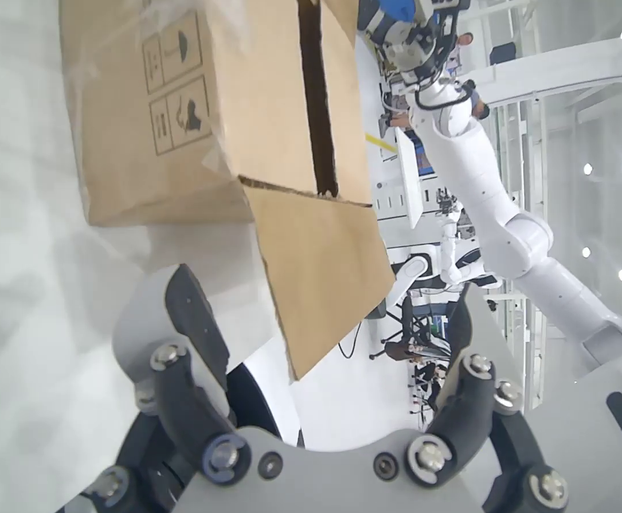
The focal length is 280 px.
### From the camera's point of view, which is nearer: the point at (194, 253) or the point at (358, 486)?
point at (358, 486)

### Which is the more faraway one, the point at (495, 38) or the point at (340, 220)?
point at (495, 38)

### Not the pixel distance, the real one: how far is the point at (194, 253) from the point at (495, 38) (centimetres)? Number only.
687

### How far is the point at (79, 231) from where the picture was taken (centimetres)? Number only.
22

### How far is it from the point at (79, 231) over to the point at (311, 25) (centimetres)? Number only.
32

